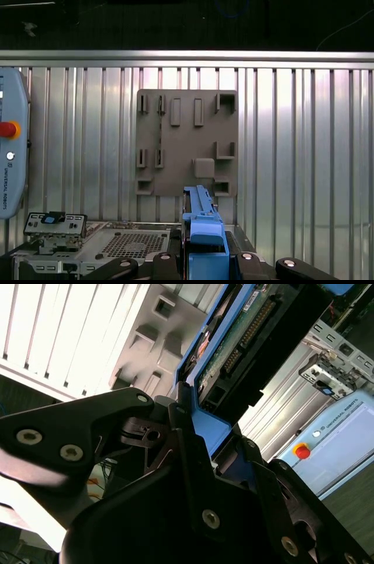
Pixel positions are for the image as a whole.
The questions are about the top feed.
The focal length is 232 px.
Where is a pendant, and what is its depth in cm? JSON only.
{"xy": [9, 151], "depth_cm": 43.8}
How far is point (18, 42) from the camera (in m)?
1.309
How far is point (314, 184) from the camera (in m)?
0.474
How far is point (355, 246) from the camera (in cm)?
47.1
